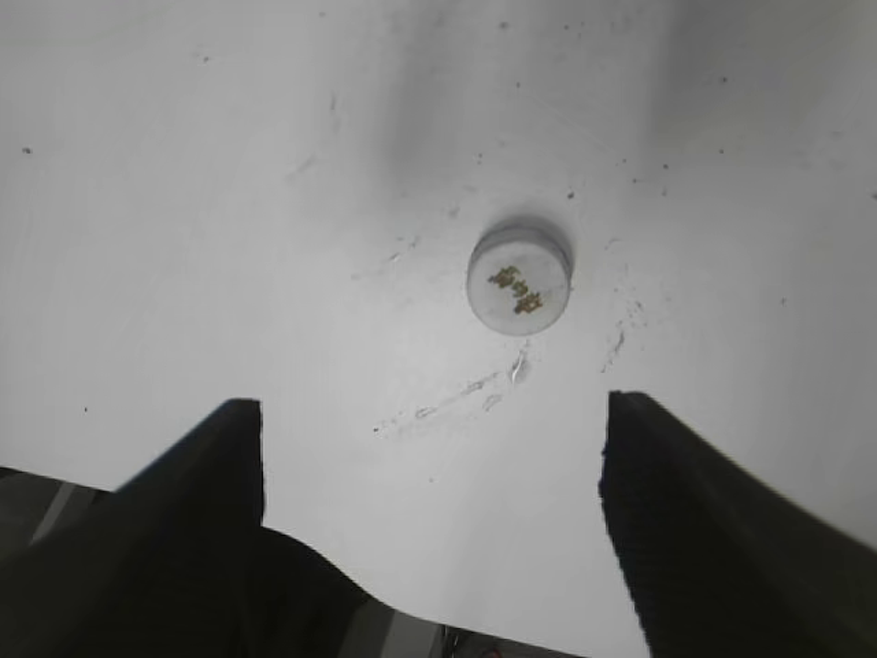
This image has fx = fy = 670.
Prompt: Find the left/right offset of the cap seen at 520,281 relative to the tips of the gripper. Tell me briefly.
Response: 2.4 cm right.

Prompt: In the picture from the camera on the wrist, what's the up/down difference between the cap seen at 520,281 and the gripper's direction line? Tell me briefly.
Response: Roughly 0.3 cm up.

Prompt: how much further does the gripper need to advance to be level with the cap seen at 520,281
Tell me briefly.
Response: Around 6.8 cm forward.

